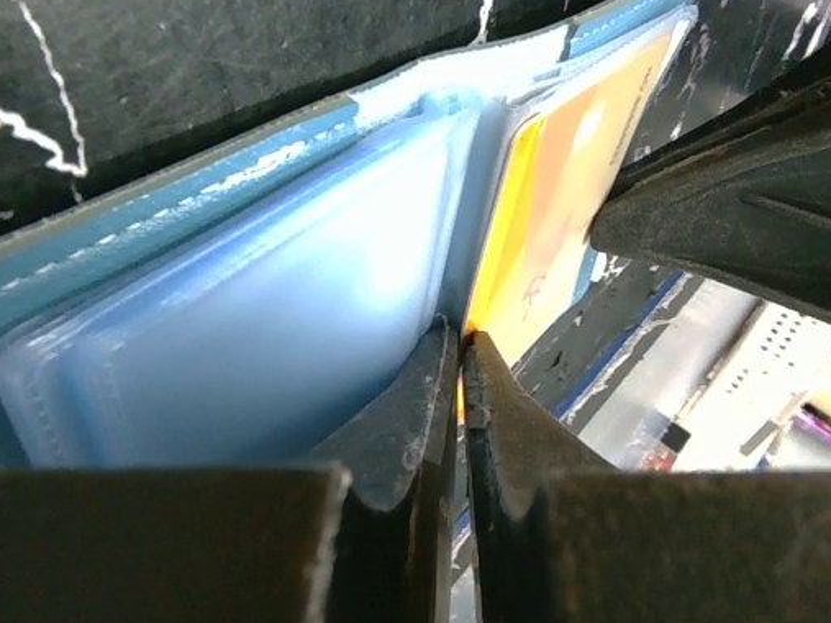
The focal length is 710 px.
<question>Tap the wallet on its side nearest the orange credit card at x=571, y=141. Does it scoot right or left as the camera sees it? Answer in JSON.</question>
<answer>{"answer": "left"}</answer>
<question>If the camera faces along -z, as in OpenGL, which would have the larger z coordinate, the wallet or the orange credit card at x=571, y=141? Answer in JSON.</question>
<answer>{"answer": "the wallet"}</answer>
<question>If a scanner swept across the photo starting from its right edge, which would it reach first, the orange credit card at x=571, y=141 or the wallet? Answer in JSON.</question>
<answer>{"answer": "the orange credit card"}</answer>
